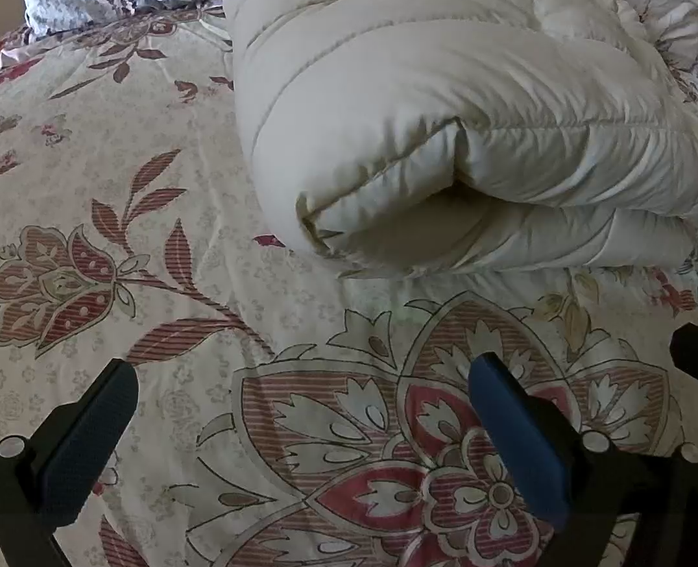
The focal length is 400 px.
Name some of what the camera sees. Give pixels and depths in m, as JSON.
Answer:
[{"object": "flowered bedspread", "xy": [110, 277], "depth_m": 0.150}]

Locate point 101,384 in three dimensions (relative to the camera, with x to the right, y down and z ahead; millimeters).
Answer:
(-62, 28, 86)

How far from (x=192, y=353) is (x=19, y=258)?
0.110 m

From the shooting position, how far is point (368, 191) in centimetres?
8.9

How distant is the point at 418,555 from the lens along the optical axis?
110mm

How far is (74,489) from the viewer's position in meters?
0.064

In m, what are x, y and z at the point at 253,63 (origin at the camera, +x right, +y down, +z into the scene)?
(-0.032, -0.075, 0.119)

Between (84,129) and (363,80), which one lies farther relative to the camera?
(84,129)

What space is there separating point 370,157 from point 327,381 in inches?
3.32

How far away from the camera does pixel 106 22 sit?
0.286m

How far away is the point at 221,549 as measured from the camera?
4.09 inches

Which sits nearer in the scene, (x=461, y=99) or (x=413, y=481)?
(x=461, y=99)

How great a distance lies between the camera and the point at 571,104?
0.285 ft

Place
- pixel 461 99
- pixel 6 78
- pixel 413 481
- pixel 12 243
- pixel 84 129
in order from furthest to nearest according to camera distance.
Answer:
pixel 6 78, pixel 84 129, pixel 12 243, pixel 413 481, pixel 461 99

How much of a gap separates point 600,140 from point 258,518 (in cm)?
15.3

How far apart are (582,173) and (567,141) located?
1.3cm

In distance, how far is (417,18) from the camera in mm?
94

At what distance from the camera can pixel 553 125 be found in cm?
8.7
